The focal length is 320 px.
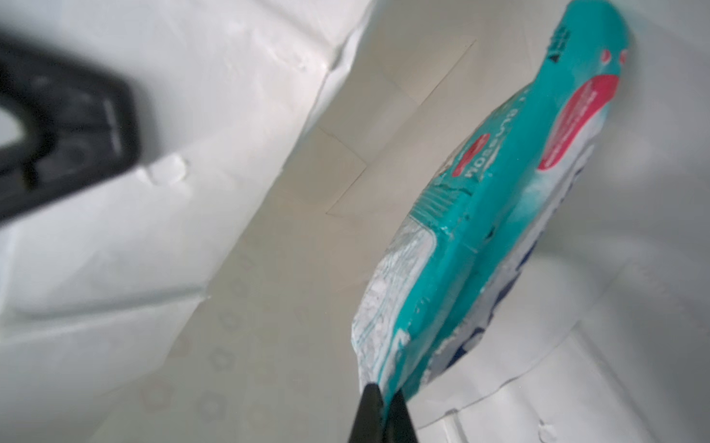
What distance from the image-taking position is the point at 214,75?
0.07 metres

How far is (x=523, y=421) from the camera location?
0.19 m

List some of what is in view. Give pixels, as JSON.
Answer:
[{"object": "teal snack packet", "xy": [498, 211]}]

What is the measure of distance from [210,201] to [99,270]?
28mm

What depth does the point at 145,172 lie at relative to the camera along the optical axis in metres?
0.07

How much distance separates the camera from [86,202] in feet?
0.23

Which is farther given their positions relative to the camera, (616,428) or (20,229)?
(616,428)

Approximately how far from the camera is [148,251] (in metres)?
0.09

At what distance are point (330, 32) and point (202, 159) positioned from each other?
0.04 metres

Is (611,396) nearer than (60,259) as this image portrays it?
No

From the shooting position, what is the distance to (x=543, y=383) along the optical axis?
18.3cm

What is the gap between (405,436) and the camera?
73 millimetres

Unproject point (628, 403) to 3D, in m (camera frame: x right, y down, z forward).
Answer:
(0.138, 0.086, 0.156)

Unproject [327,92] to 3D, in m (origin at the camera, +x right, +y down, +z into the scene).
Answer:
(-0.006, -0.029, 0.078)

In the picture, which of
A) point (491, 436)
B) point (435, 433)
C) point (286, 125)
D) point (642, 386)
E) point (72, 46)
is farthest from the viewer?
point (435, 433)

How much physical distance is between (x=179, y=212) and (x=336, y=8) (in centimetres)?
5.7

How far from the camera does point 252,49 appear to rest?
65 mm

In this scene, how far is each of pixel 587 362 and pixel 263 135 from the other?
19.8 cm
